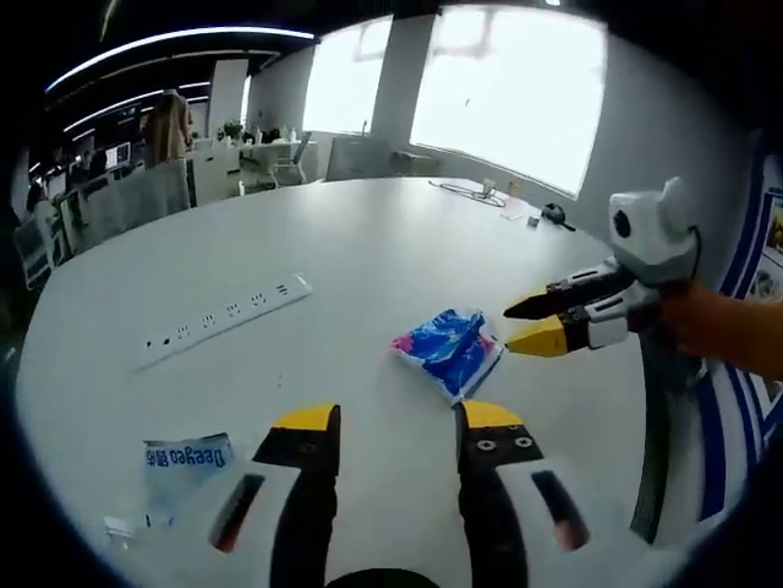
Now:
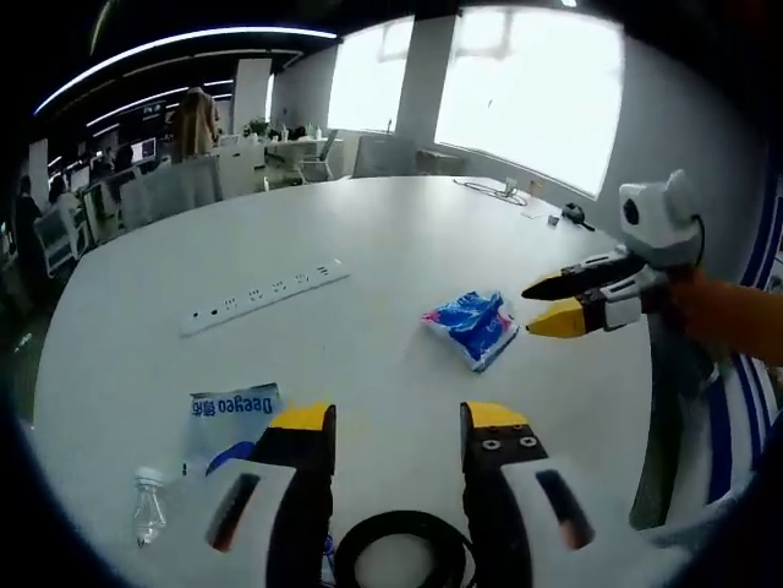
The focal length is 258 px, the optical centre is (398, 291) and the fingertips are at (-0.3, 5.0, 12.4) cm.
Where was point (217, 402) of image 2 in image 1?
[168, 452]
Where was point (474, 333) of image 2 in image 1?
[451, 363]
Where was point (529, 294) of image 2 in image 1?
[511, 313]
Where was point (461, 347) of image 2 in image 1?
[437, 381]
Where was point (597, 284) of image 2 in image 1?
[582, 302]
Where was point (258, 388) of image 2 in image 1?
[208, 439]
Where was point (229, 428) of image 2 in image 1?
[183, 480]
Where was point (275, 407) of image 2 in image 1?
[228, 459]
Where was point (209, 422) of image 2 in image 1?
[164, 472]
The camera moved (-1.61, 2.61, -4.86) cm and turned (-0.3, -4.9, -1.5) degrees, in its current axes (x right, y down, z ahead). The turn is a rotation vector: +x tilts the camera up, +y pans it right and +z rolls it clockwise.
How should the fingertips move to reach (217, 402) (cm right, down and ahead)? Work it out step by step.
Match in image 1: (168, 452)
Lens distortion: too large to triangulate
Depth ≈ 18.5 cm
Right of the camera ≈ -17.4 cm
Down from the camera ≈ 10.6 cm
Offset = (right, down, depth) - fingertips = (-17.4, 10.6, 18.5) - (-0.3, 5.0, 12.4) = (-17.1, 5.6, 6.1) cm
Between the fingers? no
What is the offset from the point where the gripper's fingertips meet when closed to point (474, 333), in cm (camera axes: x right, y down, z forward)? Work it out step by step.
Match in image 1: (451, 363)
Lens distortion: small
Without the rotation = (451, 363) rotated by (0.3, 4.9, 1.5) degrees = (472, 365)
Shift in y = 365 - 333 = 32 px
Pixels from centre = 365 - 291 = 74 px
Depth = (focal length * move down - pixels from centre * move ahead) / shift = (258 * 2.61 - 74 * (-4.86)) / 32 = (673.38 - (-359.64)) / 32 = 1033.02 / 32 = 32.3 cm
Right of the camera ≈ 9.8 cm
Down from the camera ≈ 5.5 cm
Offset = (right, down, depth) - fingertips = (9.8, 5.5, 32.3) - (-0.3, 5.0, 12.4) = (10.1, 0.5, 19.9) cm
Between the fingers? no
